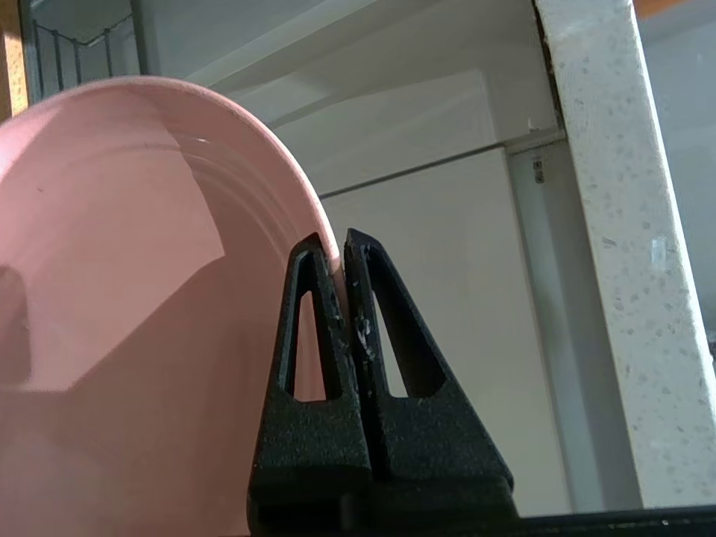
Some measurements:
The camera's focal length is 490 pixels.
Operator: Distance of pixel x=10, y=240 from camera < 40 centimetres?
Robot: Yes.
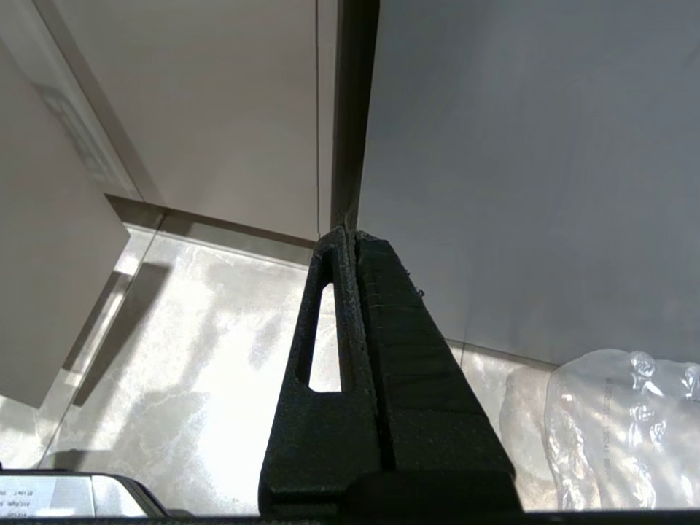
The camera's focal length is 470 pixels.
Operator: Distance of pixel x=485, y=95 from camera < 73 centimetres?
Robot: Yes.
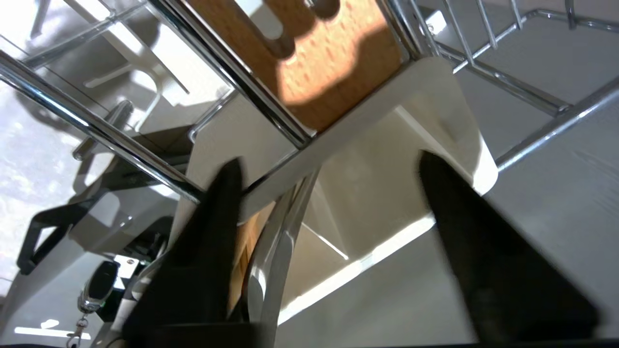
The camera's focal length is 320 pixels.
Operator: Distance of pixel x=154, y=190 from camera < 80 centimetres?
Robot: Yes.
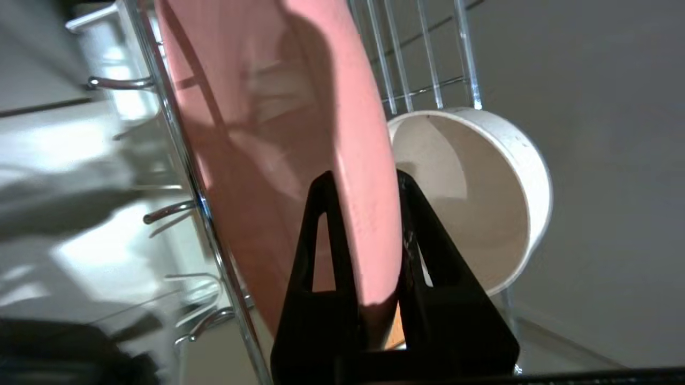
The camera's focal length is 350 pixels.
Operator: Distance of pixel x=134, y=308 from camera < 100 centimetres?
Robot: Yes.
